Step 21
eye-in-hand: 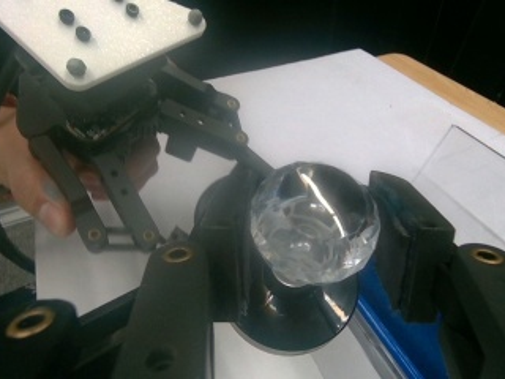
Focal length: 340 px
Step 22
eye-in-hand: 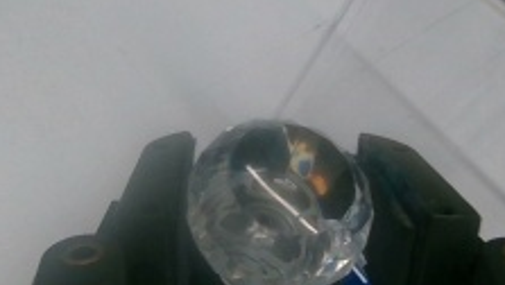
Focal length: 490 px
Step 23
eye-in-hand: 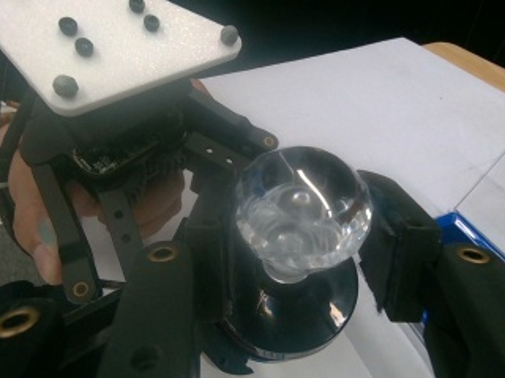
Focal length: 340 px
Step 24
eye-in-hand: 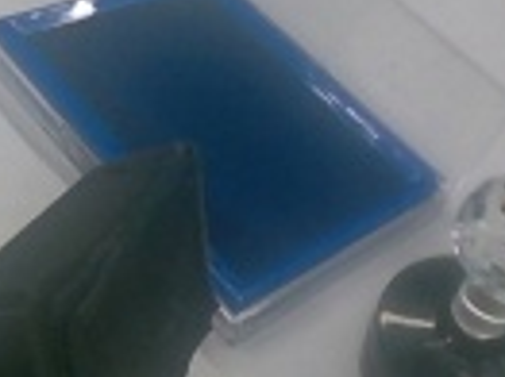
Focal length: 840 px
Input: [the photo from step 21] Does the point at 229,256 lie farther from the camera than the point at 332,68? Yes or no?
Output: no
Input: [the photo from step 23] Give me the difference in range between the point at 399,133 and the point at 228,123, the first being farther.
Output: ~194 mm
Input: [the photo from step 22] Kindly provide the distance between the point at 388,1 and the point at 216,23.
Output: ~87 mm
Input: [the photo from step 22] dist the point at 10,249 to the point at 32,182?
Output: ~26 mm
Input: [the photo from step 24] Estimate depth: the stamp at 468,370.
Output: ~213 mm
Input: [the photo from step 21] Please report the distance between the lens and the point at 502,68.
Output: ~1292 mm
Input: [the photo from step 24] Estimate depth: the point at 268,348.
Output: ~242 mm
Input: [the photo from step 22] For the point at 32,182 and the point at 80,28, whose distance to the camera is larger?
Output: the point at 80,28
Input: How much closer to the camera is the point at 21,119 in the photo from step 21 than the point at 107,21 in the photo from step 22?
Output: 54 mm
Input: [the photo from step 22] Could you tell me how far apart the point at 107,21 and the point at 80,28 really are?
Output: ~12 mm
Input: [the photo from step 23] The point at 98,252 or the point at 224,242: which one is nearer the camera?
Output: the point at 224,242
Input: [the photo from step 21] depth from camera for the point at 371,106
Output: ~434 mm
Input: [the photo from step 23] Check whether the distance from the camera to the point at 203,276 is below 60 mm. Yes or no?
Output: no
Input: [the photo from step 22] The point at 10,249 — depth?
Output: ~159 mm
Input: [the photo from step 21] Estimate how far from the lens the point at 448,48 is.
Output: ~1259 mm
